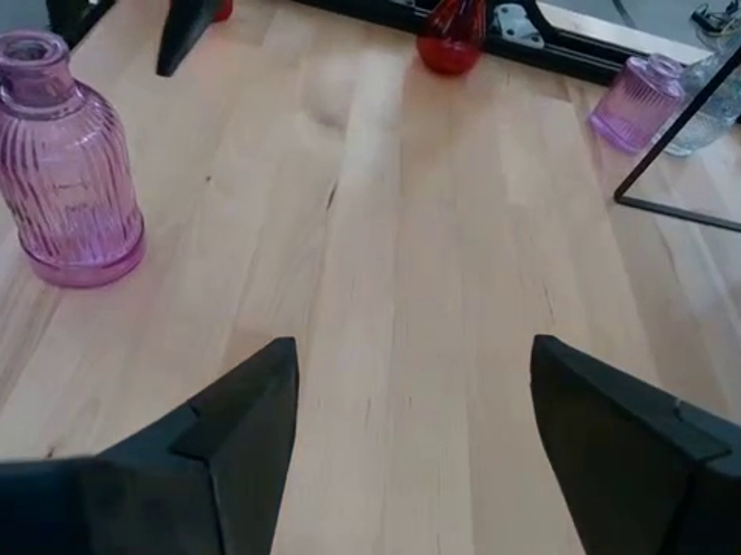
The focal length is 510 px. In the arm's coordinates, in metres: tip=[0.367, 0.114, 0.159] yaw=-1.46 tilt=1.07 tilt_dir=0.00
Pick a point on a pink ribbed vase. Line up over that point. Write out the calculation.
Pink ribbed vase: at (50, 132)
Going straight down, the gripper lands at: (314, 542)
Gap right in the image: about -0.137 m
Gap up in the image: about 0.133 m
Image right, in the arm's axes = (cos(yaw), sin(yaw)) = (cos(-1.46), sin(-1.46)) = (0.111, -0.994)
Image up, in the arm's axes = (-sin(yaw), cos(yaw)) = (0.994, 0.111)
Move = gap right * image right + gap up * image up = -0.137 * (0.111, -0.994) + 0.133 * (0.994, 0.111) = (0.117, 0.151) m
New position = tip + move = (0.367, 0.114) + (0.117, 0.151) = (0.484, 0.265) m
Length of the move = sqrt(0.117^2 + 0.151^2) = 0.191 m
Lined up to begin with (within 0.02 m)? 0.191 >= 0.02, so no
